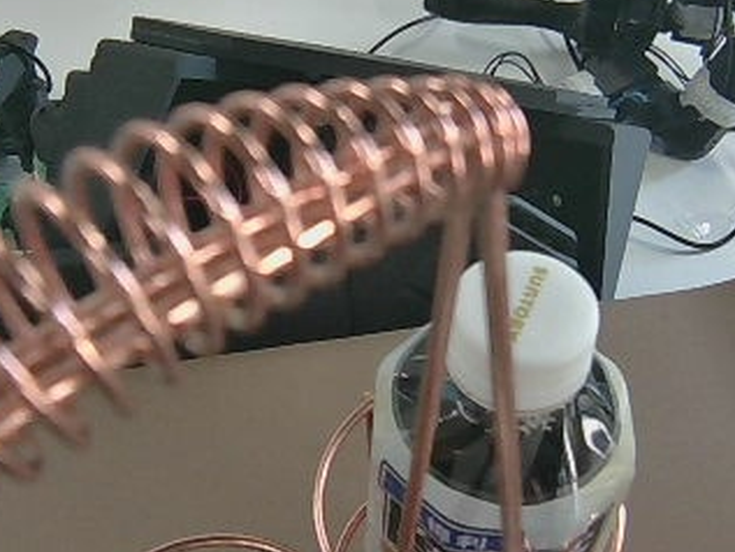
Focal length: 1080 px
Estimate the distance that separates pixel (142,112) and pixel (643,318). Answer in millimeters.

239 mm

Does pixel (622,414) appear deeper in the image than pixel (648,93)? Yes or no?

No

Distance of pixel (643,318) from the lens? Answer in millimeters.

483 mm

How far apart are pixel (550,105) and pixel (406,177) in real space, point to point? Answer in millimeters.

420 mm

Pixel (622,414) is how far from pixel (627,24)? Answer in millimeters.

488 mm

Say whether pixel (142,112) sits closer to the lens than pixel (406,177) does. Yes or no?

No

Which object has the greater depth, pixel (627,24) or pixel (550,105)?

Pixel (627,24)

